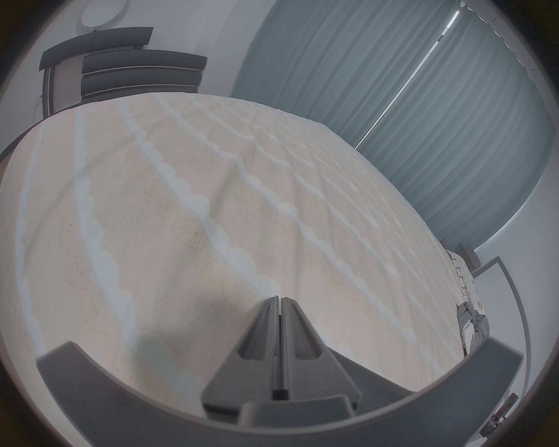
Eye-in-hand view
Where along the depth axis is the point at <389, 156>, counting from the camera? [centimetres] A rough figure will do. 108 cm
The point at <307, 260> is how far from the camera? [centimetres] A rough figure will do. 13 cm
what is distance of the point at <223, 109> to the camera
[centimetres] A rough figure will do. 29 cm
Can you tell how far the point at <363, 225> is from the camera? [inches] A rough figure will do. 9 in
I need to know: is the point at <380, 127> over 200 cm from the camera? no
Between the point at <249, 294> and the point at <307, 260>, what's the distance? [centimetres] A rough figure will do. 6 cm
